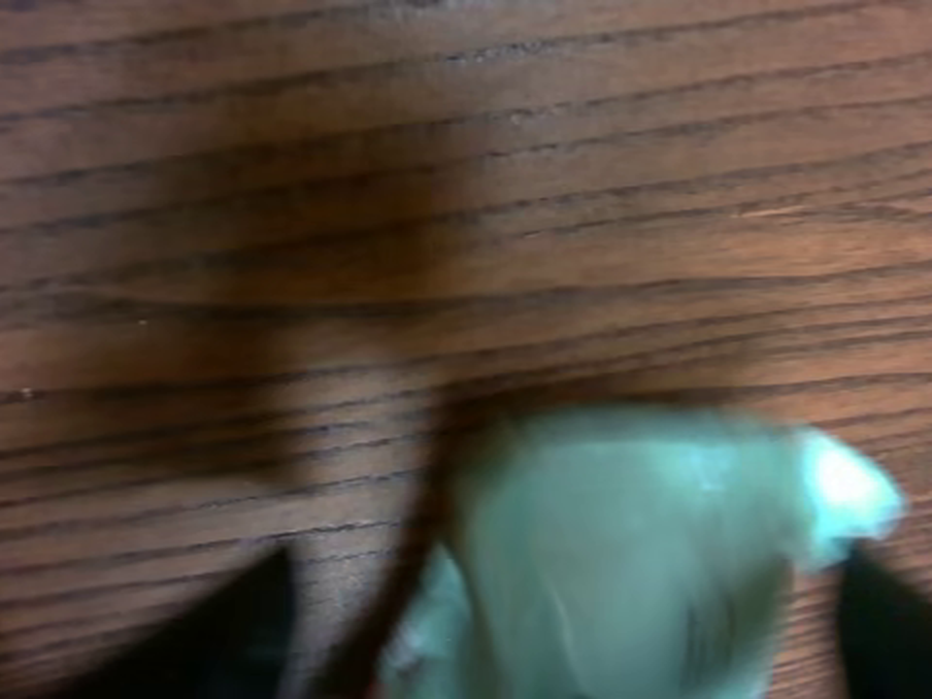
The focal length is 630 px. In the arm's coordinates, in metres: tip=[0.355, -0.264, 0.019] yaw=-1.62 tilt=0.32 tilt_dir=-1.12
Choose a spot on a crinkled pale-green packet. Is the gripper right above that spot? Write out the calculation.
Crinkled pale-green packet: at (643, 517)
Where the gripper would land: (526, 516)
Offset right in the image: about 0.020 m
Offset up in the image: about -0.002 m
Image right, in the arm's axes = (cos(yaw), sin(yaw)) = (cos(-1.62), sin(-1.62)) = (-0.049, -0.999)
Image up, in the arm's axes = (-sin(yaw), cos(yaw)) = (0.999, -0.049)
Move = offset right * image right + offset up * image up = 0.020 * (-0.049, -0.999) + (-0.002) * (0.999, -0.049) = (-0.003, -0.020) m
Target = tip + move = (0.355, -0.264) + (-0.003, -0.020) = (0.352, -0.284) m
Length of the move = sqrt((-0.003)^2 + (-0.020)^2) = 0.02022 m
Lined up (within 0.02 m)? 0.02022 >= 0.02, so no
